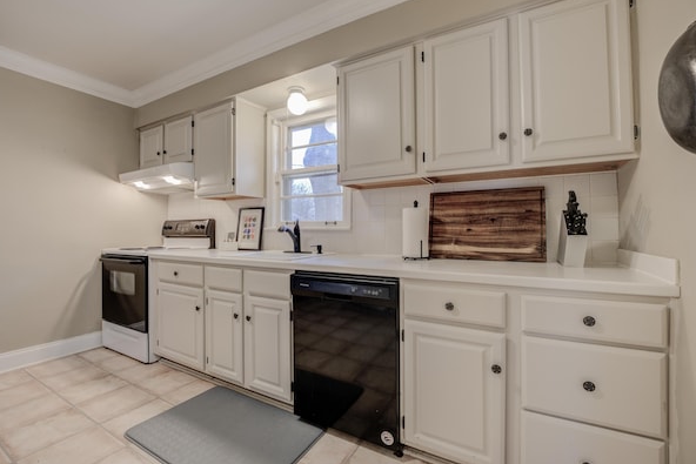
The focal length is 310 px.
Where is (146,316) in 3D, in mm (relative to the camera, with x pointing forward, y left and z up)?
(2573, 1688, -705)

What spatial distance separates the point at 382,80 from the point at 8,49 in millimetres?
3087

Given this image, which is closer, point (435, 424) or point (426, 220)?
point (435, 424)

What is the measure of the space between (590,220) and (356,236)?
143 cm

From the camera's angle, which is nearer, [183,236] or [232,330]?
[232,330]

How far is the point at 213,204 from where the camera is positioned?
3204mm

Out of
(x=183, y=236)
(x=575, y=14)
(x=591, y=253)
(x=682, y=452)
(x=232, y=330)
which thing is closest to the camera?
(x=682, y=452)

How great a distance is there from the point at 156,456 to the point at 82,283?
87.8 inches

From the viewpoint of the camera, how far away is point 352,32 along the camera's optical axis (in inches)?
77.3

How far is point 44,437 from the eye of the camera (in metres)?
1.69

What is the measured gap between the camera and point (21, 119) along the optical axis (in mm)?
2596

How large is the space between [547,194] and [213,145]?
2.59 m

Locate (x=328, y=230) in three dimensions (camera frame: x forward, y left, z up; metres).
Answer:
(2.48, 0.16, 0.01)

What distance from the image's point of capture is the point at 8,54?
2.49m

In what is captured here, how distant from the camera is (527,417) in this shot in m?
1.23

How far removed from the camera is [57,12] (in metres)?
2.06

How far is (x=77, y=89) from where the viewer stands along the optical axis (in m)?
2.91

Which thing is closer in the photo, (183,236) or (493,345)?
(493,345)

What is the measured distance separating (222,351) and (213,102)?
6.78 ft

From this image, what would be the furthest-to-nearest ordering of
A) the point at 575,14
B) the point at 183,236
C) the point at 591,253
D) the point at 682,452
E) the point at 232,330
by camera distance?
the point at 183,236 > the point at 232,330 > the point at 591,253 > the point at 575,14 > the point at 682,452

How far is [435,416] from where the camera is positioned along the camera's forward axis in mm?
1411

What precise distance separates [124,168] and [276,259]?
2441 millimetres

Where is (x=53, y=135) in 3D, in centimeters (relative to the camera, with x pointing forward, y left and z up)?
(277, 268, 88)
